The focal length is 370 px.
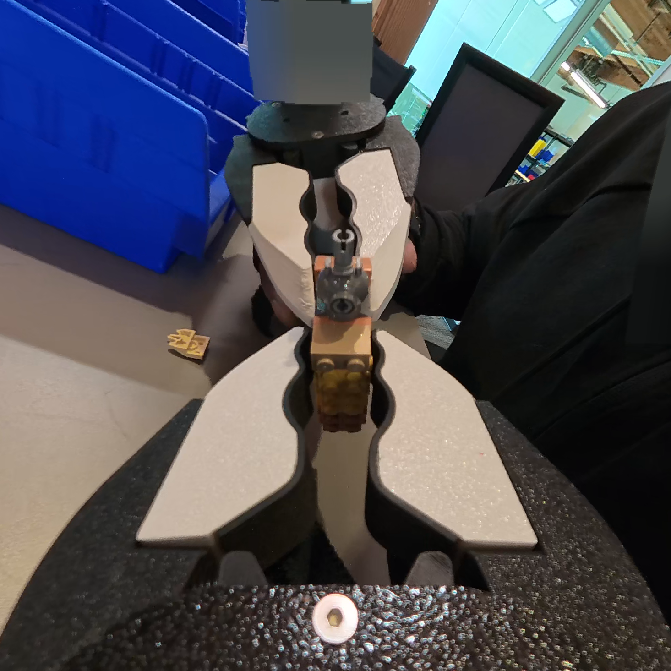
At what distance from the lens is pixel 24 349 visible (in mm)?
163

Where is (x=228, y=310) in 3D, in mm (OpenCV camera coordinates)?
(-71, -14, 250)

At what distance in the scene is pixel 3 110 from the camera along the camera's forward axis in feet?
0.60

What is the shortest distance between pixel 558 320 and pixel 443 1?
4888mm

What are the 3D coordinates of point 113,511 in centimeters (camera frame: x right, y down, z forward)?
(-4.0, 3.2, 6.4)

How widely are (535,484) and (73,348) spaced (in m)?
0.20

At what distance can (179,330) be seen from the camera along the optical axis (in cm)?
20.8

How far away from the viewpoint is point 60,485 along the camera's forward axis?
0.435ft

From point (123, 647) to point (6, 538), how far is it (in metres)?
0.11

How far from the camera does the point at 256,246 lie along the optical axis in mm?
159

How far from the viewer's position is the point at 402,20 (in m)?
1.40

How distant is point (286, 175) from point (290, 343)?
3.95 inches

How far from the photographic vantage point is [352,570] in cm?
16.2

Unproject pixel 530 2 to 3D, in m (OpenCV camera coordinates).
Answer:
(1.692, -2.853, 3.467)

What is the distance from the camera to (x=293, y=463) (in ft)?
0.24

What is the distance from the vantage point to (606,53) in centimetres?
400.7

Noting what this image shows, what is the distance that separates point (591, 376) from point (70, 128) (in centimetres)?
31.1

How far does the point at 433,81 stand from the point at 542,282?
450.2cm
